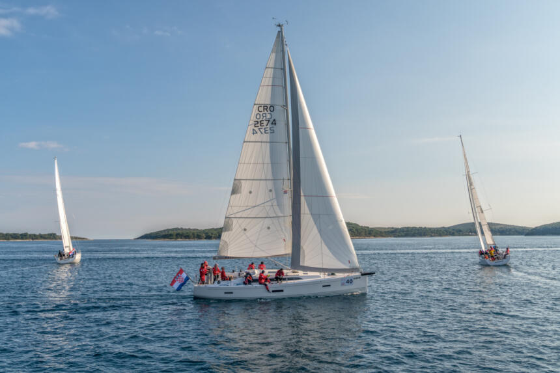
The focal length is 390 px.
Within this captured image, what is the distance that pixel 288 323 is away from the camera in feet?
76.4

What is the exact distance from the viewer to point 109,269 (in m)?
61.9

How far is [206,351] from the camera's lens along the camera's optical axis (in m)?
18.6

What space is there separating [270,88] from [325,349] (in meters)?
19.0

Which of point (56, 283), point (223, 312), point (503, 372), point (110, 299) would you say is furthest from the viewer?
point (56, 283)

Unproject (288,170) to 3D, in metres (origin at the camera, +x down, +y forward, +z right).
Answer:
(-1.20, 29.84, 0.62)

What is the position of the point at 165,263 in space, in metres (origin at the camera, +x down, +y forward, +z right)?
(14.21, 71.44, -20.96)

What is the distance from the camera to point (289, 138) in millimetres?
29609

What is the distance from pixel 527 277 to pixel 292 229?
32.0 m

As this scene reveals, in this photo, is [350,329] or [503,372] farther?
[350,329]

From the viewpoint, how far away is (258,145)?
2978 cm

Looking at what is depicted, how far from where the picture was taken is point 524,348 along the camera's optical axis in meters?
18.7

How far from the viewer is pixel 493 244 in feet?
196

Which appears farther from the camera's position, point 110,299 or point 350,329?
point 110,299

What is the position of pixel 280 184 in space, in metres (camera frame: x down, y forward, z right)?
(-0.15, 29.89, 0.02)

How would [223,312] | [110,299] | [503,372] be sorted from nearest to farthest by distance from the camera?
1. [503,372]
2. [223,312]
3. [110,299]

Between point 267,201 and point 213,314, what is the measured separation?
358 inches

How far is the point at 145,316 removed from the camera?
86.1ft

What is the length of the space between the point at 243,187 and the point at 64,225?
53.7 m

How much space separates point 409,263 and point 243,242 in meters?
45.0

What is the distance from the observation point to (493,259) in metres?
55.4

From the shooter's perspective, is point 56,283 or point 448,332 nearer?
point 448,332

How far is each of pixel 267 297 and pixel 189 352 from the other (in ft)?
35.0
